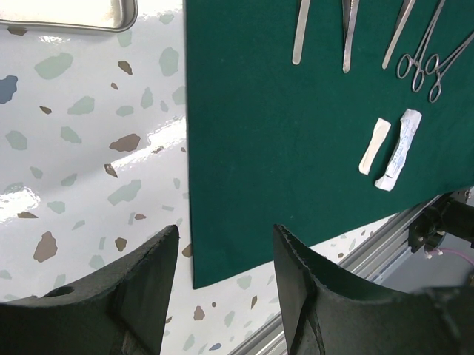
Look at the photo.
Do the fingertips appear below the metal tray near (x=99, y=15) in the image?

yes

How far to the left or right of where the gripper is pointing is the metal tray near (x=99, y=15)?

7.5cm left

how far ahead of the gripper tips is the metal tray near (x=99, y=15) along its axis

10.5cm

